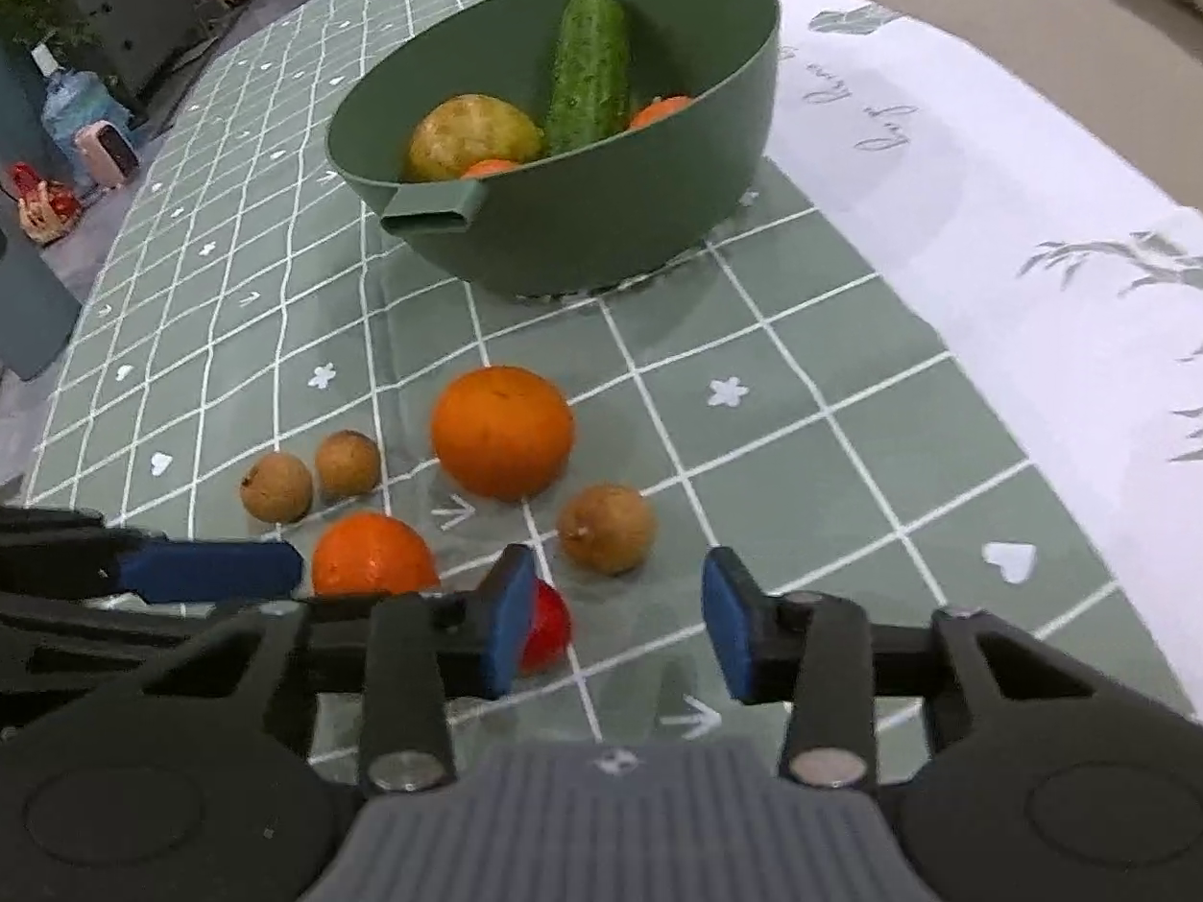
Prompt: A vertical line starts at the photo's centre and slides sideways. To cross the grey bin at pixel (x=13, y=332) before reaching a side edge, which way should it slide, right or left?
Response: left

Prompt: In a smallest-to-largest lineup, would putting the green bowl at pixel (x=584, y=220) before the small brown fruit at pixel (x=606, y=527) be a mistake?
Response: yes

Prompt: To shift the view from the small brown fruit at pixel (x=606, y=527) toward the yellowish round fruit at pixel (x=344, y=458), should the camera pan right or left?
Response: left

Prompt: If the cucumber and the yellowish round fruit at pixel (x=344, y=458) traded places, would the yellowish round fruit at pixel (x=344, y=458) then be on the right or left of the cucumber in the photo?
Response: right

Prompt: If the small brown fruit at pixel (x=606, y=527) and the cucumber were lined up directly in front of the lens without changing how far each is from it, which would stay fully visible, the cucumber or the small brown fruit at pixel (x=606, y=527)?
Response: the small brown fruit

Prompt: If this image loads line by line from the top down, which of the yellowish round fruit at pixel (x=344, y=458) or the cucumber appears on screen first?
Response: the cucumber

